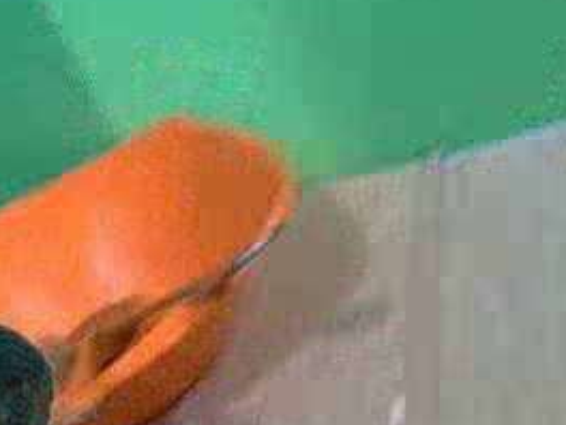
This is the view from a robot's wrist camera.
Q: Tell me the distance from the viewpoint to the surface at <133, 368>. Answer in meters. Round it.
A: 0.28m
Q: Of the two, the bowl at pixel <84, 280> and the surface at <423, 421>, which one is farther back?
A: the bowl at pixel <84, 280>
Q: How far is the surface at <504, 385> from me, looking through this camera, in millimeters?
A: 267mm
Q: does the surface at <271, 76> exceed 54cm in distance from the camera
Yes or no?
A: no
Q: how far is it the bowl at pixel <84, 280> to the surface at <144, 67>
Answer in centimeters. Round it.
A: 10cm
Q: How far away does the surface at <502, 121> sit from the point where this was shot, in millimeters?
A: 365mm
